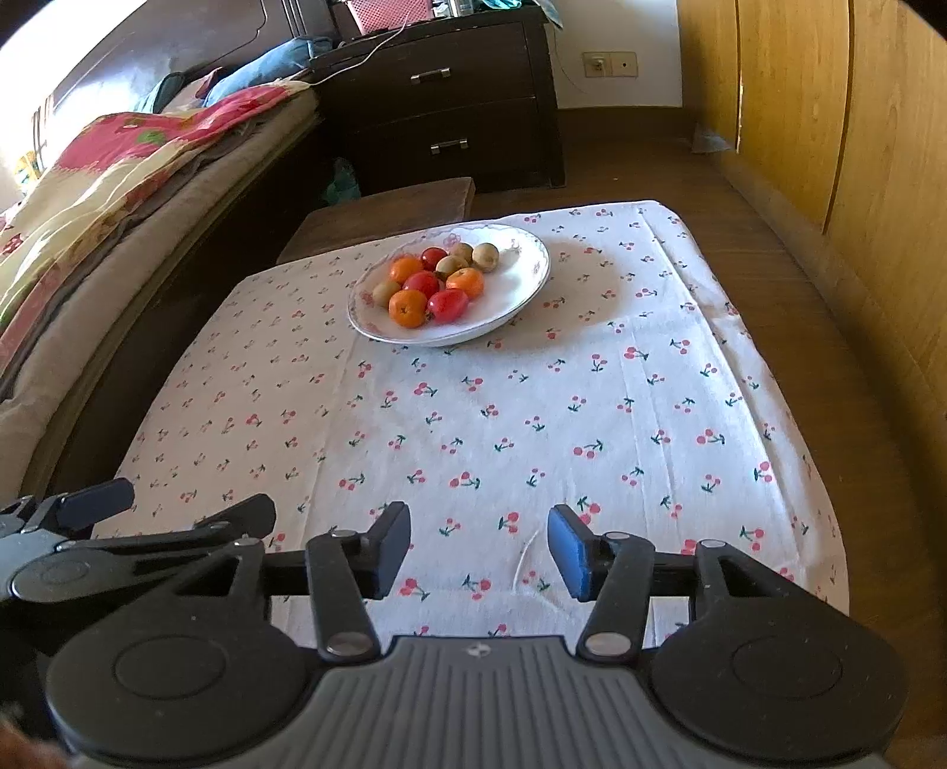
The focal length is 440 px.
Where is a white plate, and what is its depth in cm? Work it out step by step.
Pixel: (524, 268)
Endpoints: (348, 318), (547, 252)
Span in the image = sqrt((547 - 348)**2 + (318 - 252)**2) = 210 px
Actual span ~ 18.4 cm
Depth = focal length * actual span / span in the image = 440 * 18.4 / 210 = 38.6 cm
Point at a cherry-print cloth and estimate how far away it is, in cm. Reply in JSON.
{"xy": [629, 401], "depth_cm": 29.2}
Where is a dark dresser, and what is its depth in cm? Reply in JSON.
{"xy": [458, 97], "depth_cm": 85.6}
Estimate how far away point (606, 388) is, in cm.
30.4
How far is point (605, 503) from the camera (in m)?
0.252
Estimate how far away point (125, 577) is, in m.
0.093
